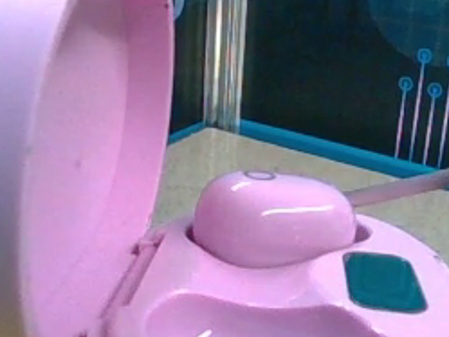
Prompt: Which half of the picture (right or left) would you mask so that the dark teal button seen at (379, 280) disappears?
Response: Right

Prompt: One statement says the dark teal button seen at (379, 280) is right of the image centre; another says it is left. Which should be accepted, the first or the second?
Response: The first

